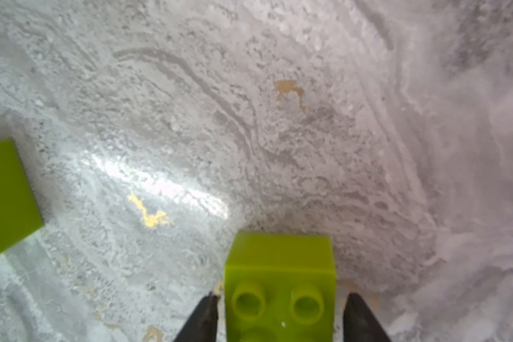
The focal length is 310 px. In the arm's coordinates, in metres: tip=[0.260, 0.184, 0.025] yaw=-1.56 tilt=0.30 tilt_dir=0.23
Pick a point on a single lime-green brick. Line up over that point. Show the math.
Single lime-green brick: at (280, 301)
Spot straight below the gripper: (278, 313)
Error right in the image ≈ 0.001 m
Error up in the image ≈ 0.009 m
Image right, in the arm's axes = (cos(yaw), sin(yaw)) = (cos(-1.56), sin(-1.56)) = (0.011, -1.000)
Image up, in the arm's axes = (-sin(yaw), cos(yaw)) = (1.000, 0.011)
Move = error right × image right + error up × image up = 0.001 × (0.011, -1.000) + 0.009 × (1.000, 0.011) = (0.009, -0.001) m
Target = tip + move = (0.260, 0.184) + (0.009, -0.001) = (0.269, 0.183) m
Distance to move = √(0.009² + (-0.001)²) = 0.009 m
Lined up already (within 0.02 m)? 0.009 < 0.02, so yes
